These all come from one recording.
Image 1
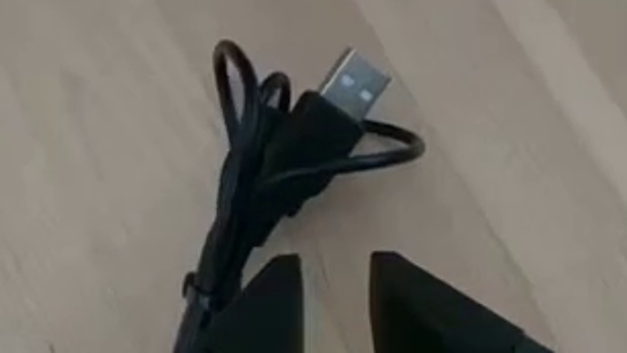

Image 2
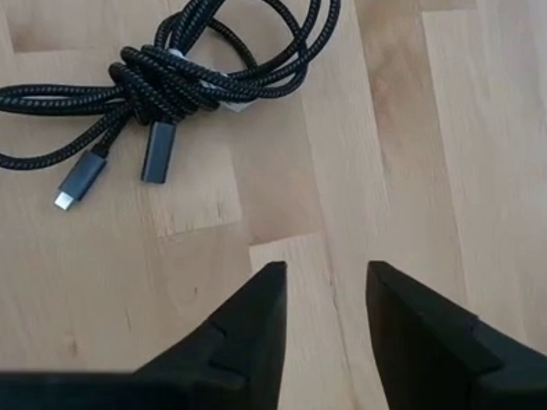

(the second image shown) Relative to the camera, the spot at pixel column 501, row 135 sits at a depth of 0.311 metres.
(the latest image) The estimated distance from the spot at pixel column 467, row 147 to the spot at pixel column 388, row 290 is 0.247 metres.
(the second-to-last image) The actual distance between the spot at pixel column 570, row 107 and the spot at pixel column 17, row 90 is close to 0.158 metres.
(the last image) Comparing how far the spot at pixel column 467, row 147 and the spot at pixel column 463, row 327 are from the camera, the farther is the spot at pixel column 467, row 147.
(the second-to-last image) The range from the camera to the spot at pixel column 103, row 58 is 0.190 metres.
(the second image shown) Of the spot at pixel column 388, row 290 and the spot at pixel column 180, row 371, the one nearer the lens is the spot at pixel column 180, row 371.
